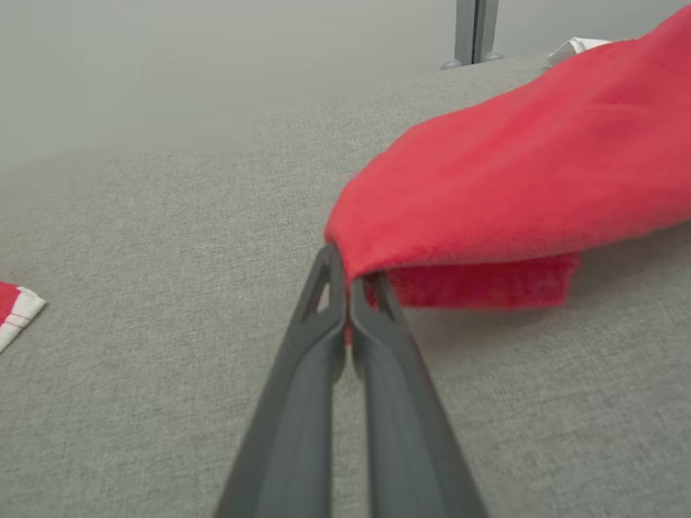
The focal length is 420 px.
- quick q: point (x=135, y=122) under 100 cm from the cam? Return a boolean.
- true
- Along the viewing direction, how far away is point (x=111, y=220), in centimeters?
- 28 cm
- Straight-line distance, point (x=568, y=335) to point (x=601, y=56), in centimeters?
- 15 cm
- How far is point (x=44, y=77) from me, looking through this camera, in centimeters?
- 61 cm
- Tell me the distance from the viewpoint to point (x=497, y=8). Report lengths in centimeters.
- 61 cm
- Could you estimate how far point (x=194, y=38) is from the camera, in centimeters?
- 60 cm
